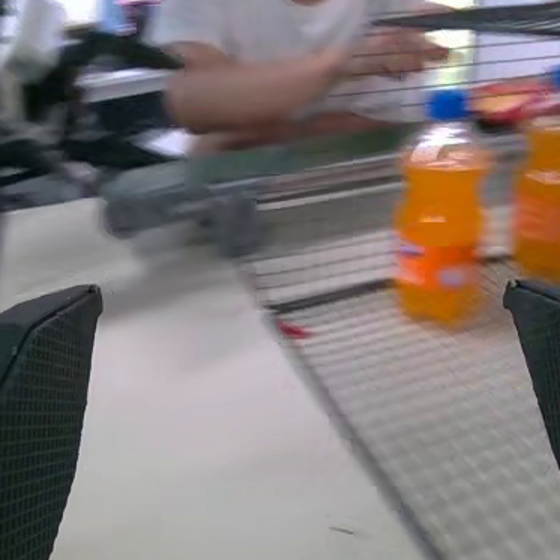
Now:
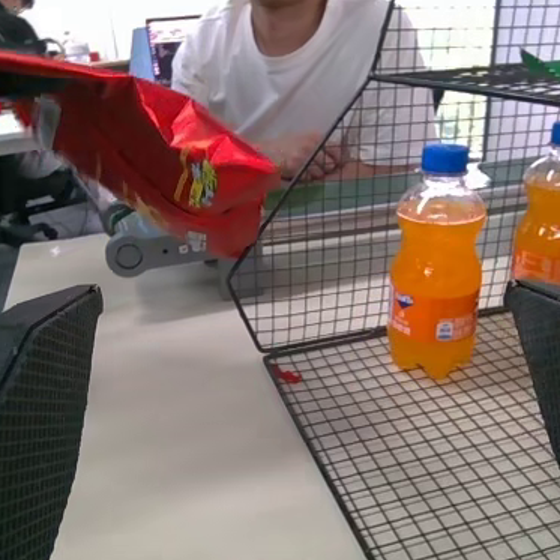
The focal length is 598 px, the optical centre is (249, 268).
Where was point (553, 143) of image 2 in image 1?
[558, 86]
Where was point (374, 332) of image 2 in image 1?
[382, 283]
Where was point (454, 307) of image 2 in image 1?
[461, 254]
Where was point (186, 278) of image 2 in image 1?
[184, 237]
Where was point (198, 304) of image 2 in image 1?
[199, 262]
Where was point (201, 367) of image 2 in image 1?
[208, 324]
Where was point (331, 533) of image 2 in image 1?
[354, 479]
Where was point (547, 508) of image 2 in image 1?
out of view
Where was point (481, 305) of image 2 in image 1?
[481, 254]
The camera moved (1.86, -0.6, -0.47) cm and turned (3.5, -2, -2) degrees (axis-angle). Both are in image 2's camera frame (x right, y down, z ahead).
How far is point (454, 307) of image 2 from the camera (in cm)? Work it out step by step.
Same point in image 1: (461, 254)
Lens distortion: small
Without the rotation = (461, 254) rotated by (-3.5, 2, 2) degrees = (485, 298)
Shift in x = 485 − 454 = 31 px
Pixels from centre = 485 − 249 = 236 px
Depth = (focal length × move right − pixels from centre × move ahead) ÷ shift = (598 × 1.86 − 236 × (-0.47)) ÷ 31 = (1112.28 − (-110.92)) ÷ 31 = 1223.2 ÷ 31 = 39.5 cm
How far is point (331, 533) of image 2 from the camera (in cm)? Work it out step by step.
Same point in image 1: (354, 479)
Lens distortion: small
Without the rotation = (354, 479) rotated by (-3.5, 2, 2) degrees = (370, 527)
Shift in x = 370 − 331 = 39 px
Pixels from centre = 370 − 249 = 121 px
Depth = (focal length × move right − pixels from centre × move ahead) ÷ shift = (598 × 1.86 − 121 × (-0.47)) ÷ 39 = (1112.28 − (-56.87)) ÷ 39 = 1169.15 ÷ 39 = 30.0 cm
